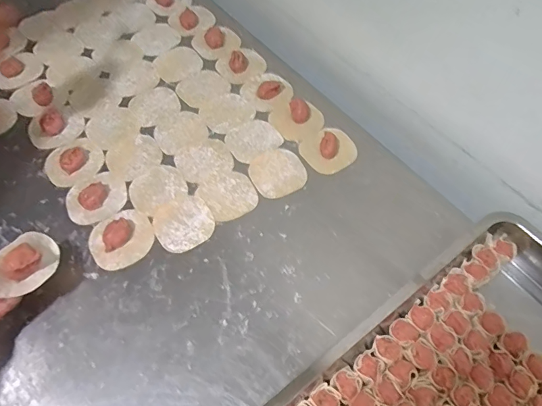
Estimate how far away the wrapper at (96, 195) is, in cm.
59.7
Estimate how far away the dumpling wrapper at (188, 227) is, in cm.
58.1
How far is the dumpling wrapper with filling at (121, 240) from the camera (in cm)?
55.7
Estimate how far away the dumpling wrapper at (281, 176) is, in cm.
62.8
